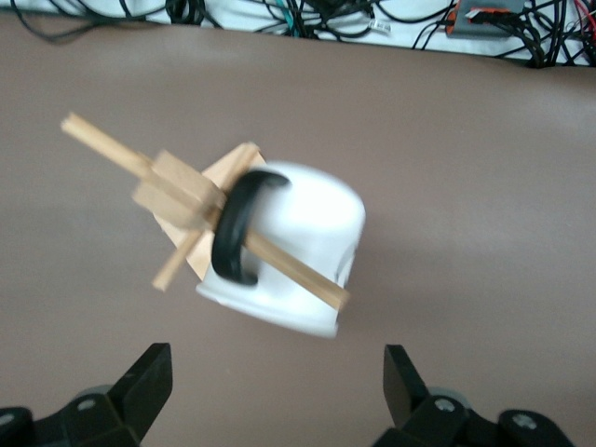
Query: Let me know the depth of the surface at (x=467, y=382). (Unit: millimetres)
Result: 510 millimetres
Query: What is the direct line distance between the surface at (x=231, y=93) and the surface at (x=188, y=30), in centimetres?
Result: 11 centimetres
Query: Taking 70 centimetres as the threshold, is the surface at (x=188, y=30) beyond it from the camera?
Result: No
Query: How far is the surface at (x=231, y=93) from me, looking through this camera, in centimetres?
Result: 50 centimetres
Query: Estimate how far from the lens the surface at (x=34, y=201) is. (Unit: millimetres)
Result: 467 millimetres
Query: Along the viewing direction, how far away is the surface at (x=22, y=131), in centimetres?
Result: 47 centimetres
